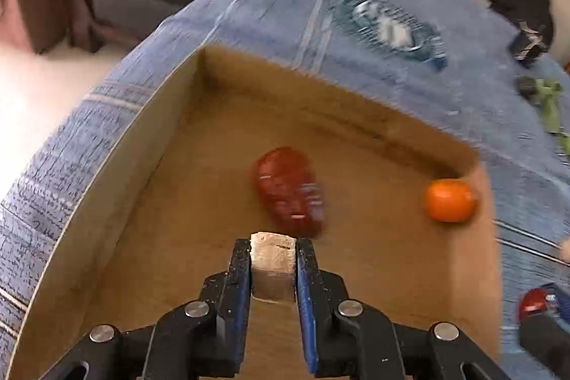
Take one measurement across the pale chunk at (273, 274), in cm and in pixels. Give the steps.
Physical size ≈ 2.6 cm
Endpoints: (273, 232), (273, 302)
Size in the image = 302 − 232 = 70 px
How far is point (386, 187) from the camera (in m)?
0.191
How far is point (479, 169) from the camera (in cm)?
18.0
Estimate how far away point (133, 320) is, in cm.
12.1
